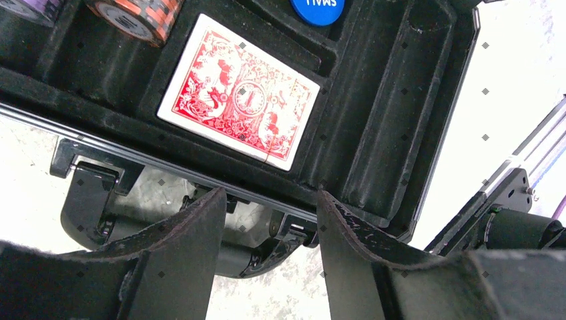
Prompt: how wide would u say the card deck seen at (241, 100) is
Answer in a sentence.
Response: It measures about 0.089 m.

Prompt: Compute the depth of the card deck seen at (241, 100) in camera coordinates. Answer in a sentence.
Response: That's 0.178 m.

